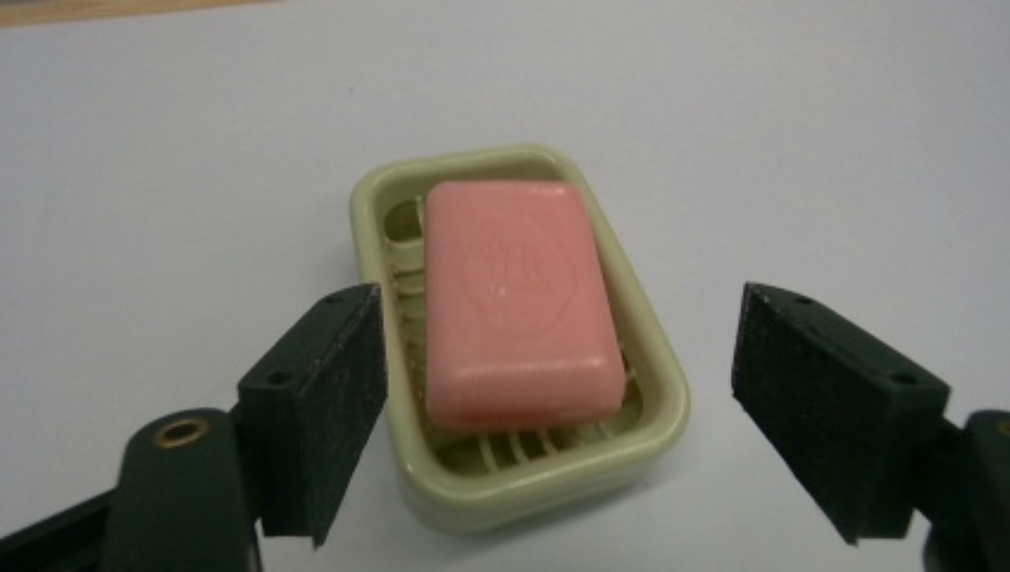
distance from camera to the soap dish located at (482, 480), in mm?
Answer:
131
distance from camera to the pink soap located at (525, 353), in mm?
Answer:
134
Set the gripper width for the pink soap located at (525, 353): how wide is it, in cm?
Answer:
5.0
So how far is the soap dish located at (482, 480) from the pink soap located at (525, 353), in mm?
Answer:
34
